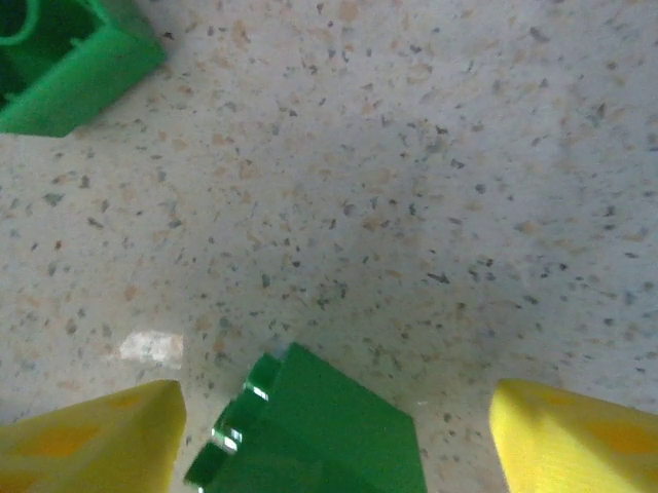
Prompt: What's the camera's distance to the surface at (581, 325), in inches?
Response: 3.8 in

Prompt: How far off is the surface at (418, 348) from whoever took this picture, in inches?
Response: 4.0 in

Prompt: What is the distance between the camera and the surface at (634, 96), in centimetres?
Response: 8.5 cm

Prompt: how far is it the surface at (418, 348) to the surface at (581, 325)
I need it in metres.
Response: 0.039 m

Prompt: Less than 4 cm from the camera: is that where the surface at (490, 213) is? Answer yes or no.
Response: no

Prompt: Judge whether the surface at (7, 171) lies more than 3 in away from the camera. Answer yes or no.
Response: yes

